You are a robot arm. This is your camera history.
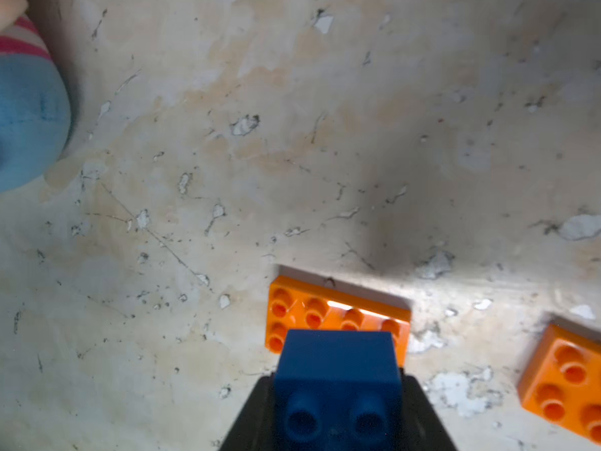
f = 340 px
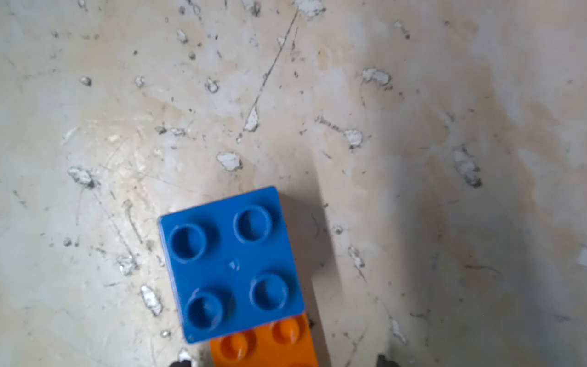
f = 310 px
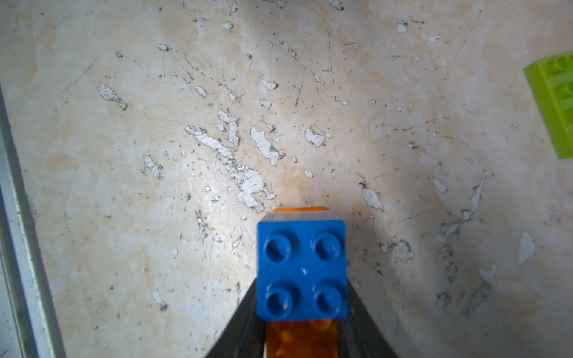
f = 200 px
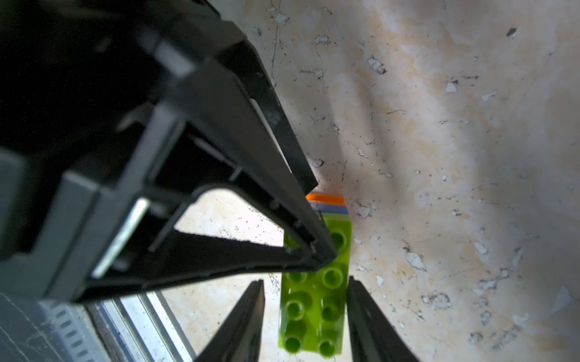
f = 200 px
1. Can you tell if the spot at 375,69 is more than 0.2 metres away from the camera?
No.
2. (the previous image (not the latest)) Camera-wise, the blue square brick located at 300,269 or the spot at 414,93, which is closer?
Looks like the blue square brick located at 300,269.
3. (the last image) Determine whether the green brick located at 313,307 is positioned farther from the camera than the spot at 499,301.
No.
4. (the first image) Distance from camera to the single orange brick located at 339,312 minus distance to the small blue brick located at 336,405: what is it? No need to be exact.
Around 0.07 metres, I think.
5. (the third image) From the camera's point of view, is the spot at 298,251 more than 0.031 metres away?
Yes.
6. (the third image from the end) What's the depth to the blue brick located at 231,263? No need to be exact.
0.08 metres, roughly.
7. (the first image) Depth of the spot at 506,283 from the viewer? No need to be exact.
Its depth is about 0.13 metres.
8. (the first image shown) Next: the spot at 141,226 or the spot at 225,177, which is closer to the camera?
The spot at 225,177, by the look of it.
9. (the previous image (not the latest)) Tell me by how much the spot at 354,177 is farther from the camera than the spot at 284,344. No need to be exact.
0.06 metres farther.
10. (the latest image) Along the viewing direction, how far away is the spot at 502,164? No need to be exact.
0.14 metres, roughly.
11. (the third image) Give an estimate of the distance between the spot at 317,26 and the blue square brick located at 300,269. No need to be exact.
Estimated: 0.16 metres.
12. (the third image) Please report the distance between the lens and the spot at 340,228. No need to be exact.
Around 0.07 metres.
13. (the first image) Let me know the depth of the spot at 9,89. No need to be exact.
It's about 0.14 metres away.
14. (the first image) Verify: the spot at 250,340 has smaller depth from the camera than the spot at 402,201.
No.
